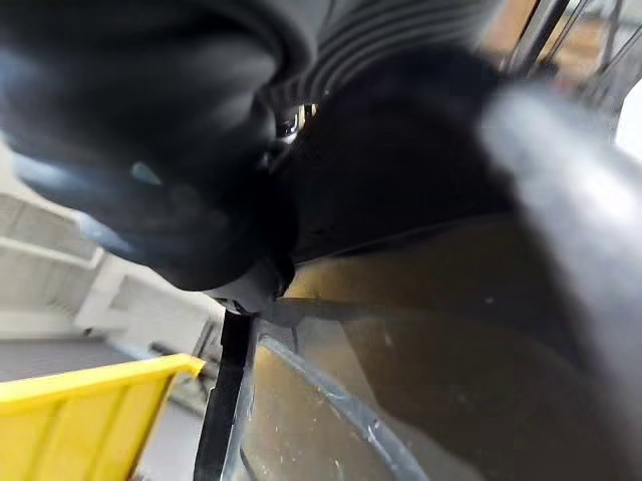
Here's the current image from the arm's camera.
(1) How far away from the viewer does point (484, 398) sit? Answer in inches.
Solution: 2.4
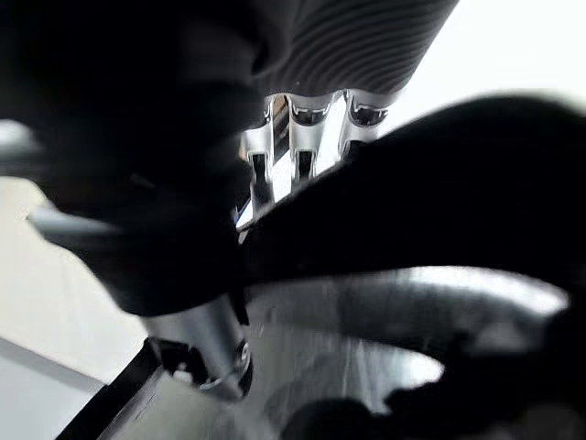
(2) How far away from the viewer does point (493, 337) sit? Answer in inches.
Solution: 3.7
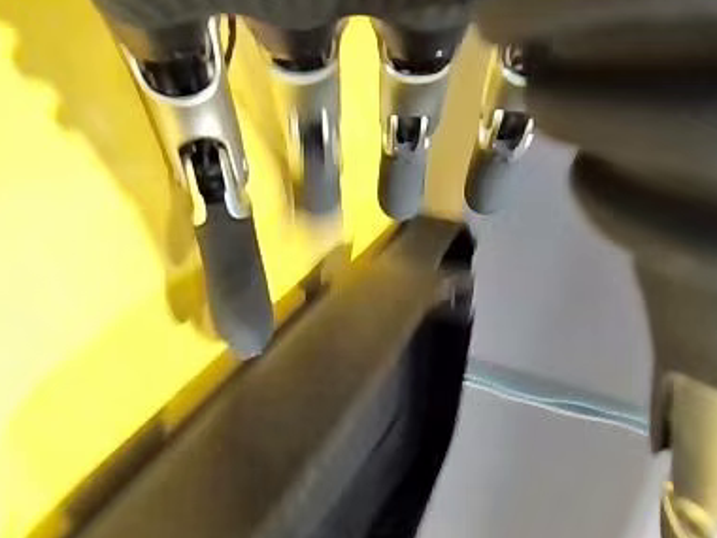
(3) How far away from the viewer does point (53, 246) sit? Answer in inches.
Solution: 3.5
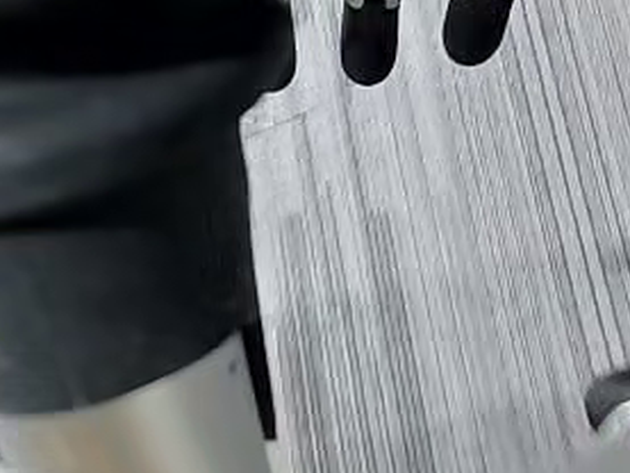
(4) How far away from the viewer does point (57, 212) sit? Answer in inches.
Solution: 2.0
